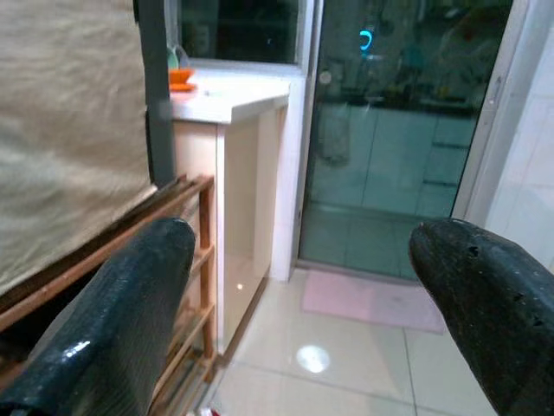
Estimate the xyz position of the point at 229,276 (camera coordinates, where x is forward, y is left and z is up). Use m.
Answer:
(0.935, 0.117, -0.190)

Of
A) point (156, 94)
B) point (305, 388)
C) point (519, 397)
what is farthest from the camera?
point (305, 388)

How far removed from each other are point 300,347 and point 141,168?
2.700ft

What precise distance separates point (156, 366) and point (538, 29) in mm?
1225

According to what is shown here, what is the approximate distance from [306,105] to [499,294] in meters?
1.19

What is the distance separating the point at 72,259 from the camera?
441 mm

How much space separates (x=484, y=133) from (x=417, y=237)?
111.6 cm

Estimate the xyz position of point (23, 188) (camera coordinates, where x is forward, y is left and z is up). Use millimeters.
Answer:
(349, 252, 18)

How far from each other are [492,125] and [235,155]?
75.6 centimetres

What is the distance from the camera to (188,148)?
79.4 centimetres

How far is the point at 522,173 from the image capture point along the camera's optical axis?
0.98m

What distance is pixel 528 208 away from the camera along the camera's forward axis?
1.00 m

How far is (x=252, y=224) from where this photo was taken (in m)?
1.06

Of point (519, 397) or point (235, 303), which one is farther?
point (235, 303)

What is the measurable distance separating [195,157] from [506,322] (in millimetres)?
777

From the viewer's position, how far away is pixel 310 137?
132.9 centimetres

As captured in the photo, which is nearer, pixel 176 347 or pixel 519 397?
pixel 519 397

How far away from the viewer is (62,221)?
15.66 inches

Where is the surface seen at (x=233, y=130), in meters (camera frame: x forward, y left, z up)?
(0.805, 0.093, 0.174)

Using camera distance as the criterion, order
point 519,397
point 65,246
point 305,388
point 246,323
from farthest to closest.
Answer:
1. point 246,323
2. point 305,388
3. point 65,246
4. point 519,397

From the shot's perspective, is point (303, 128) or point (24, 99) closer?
point (24, 99)

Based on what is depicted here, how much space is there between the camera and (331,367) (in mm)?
1050

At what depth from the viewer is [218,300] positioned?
0.92 m
